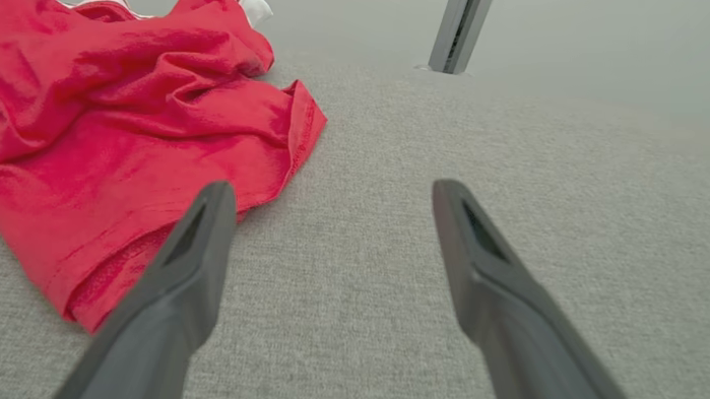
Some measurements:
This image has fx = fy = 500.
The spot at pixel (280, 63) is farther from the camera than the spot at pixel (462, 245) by 12.5 in.
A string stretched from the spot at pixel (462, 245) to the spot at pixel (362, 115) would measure 10.6 in.
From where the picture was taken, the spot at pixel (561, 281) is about 9.9 in away.
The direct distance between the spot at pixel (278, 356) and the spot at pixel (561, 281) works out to 5.7 in.
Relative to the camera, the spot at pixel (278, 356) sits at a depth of 7.6 in.
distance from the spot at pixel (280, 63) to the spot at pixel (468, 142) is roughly 6.7 in
